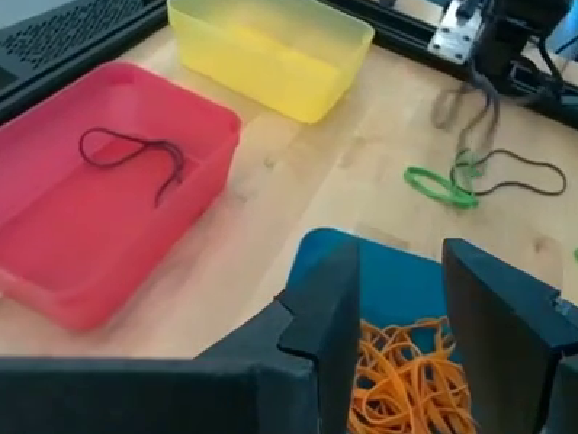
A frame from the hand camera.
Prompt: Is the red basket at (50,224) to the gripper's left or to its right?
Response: left

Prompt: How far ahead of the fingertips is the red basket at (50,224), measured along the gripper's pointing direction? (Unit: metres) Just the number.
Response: 0.216

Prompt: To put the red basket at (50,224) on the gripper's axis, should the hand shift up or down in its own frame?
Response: down

